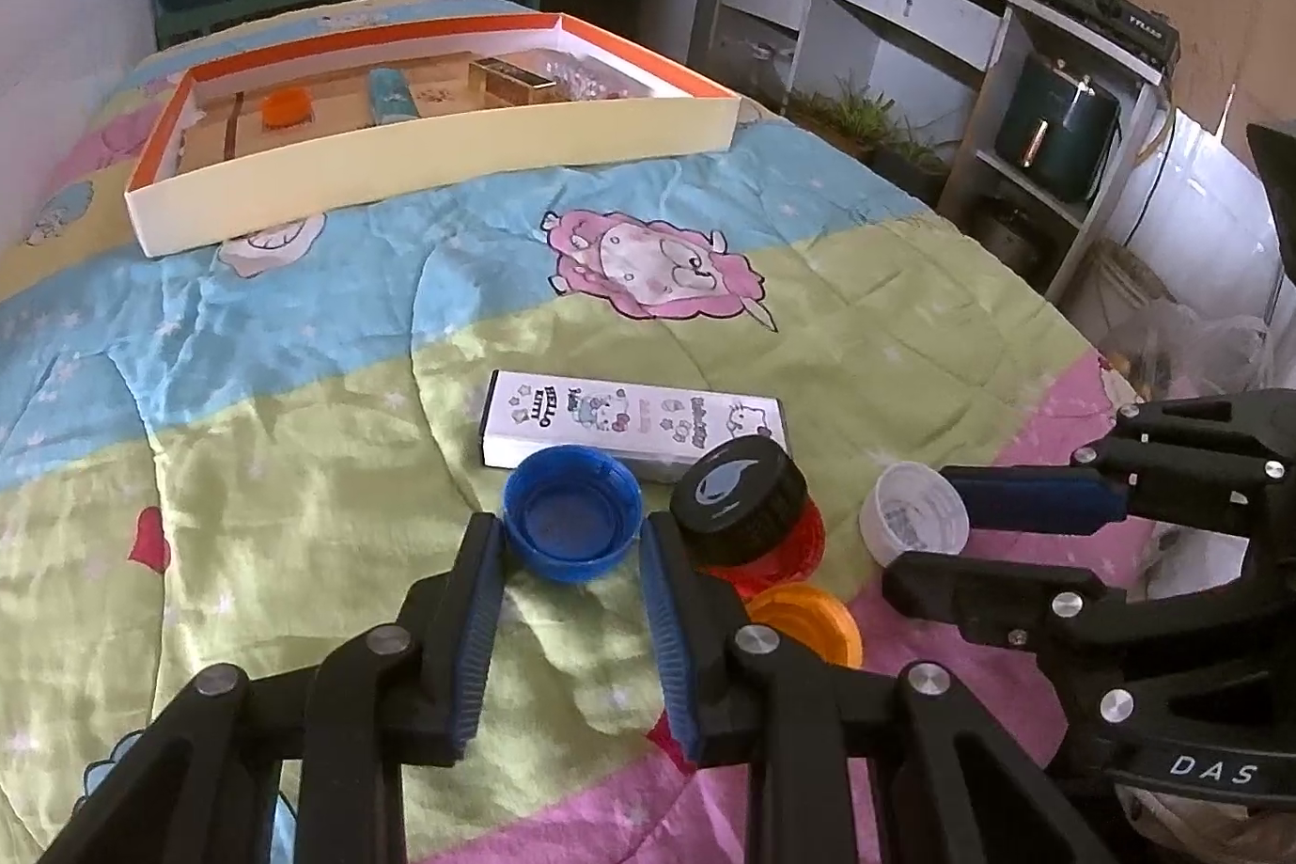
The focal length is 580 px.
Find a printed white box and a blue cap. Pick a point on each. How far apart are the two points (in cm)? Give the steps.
Printed white box: pixel (634, 416), depth ≈ 14.4 cm
Blue cap: pixel (573, 514), depth ≈ 12.7 cm
Gap across the image ≈ 2.6 cm
Depth gap = 14.4 - 12.7 = 1.7 cm
Straight-line distance = sqrt(gap across the image^2 + depth gap^2) = sqrt(2.6^2 + 1.7^2) = 3.1 cm
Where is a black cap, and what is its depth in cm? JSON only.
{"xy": [738, 500], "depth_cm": 11.2}
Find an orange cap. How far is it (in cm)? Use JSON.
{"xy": [288, 107], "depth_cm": 26.8}
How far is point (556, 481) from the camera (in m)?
0.130
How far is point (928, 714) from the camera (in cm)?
5.7
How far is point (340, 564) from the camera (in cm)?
11.8
